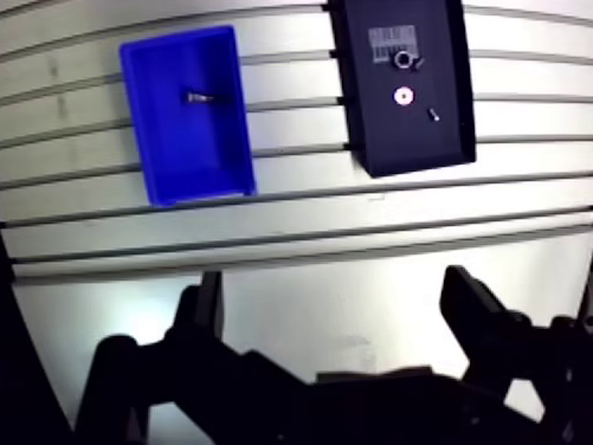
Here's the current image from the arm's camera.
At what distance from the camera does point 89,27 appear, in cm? 40.6 centimetres
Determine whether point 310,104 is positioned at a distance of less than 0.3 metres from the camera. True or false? False
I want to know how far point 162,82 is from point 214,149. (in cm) 9.0 centimetres
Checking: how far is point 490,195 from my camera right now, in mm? 522 millimetres
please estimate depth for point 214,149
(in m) 0.468 metres
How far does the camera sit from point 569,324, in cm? 12.3 centimetres
